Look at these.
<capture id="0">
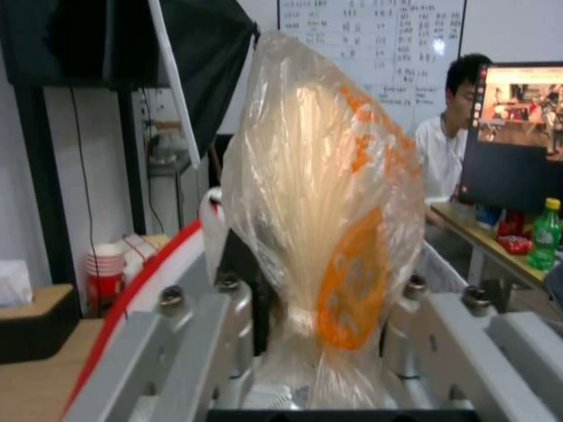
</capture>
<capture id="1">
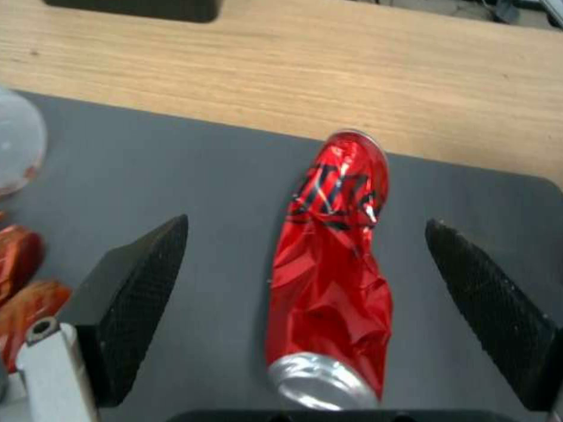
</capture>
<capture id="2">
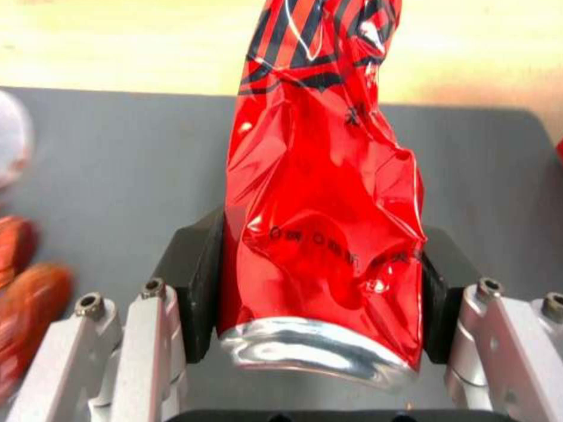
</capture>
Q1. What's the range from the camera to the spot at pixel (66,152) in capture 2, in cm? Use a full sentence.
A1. The distance between the lens and the spot at pixel (66,152) in capture 2 is 26 centimetres.

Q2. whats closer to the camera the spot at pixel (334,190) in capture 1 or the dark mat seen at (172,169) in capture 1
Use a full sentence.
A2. Looking at the spot at pixel (334,190) in capture 1 and the dark mat seen at (172,169) in capture 1, the camera sits closer to the spot at pixel (334,190) in capture 1.

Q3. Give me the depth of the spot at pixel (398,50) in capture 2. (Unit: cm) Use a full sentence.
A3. The estimated depth of the spot at pixel (398,50) in capture 2 from the camera is 33 centimetres.

